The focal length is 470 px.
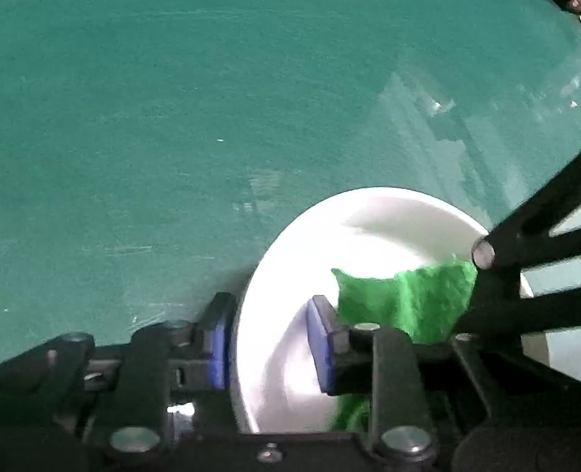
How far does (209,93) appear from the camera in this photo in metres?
0.22

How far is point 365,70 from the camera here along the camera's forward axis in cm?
26.5

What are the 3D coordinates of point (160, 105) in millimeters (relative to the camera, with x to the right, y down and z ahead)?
(-62, -62, 210)

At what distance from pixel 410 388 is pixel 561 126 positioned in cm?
33.5

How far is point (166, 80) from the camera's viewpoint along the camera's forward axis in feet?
0.71

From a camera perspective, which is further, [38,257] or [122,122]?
[122,122]

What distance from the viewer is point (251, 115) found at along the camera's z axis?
22.4cm

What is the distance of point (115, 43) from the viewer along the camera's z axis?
0.22m

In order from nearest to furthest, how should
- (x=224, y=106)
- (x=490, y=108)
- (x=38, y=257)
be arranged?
(x=38, y=257) < (x=224, y=106) < (x=490, y=108)

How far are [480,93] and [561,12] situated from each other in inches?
11.39

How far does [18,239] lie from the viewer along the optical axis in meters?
0.16

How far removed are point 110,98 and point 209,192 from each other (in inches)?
2.70

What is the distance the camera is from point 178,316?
174 millimetres

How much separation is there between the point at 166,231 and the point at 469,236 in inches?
4.72

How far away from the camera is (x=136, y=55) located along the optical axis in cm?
21.8

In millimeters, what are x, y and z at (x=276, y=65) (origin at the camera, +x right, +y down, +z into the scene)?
(-7, -94, 244)

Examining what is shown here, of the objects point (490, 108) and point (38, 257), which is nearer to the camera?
point (38, 257)

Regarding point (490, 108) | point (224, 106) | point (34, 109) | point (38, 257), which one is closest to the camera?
point (38, 257)

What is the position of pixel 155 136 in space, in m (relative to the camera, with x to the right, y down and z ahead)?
(-0.062, -0.045, 0.202)

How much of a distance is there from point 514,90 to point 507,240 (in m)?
0.25

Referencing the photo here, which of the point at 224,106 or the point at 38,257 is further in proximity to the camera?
the point at 224,106

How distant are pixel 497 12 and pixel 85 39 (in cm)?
35.9

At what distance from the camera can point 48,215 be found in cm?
17.2
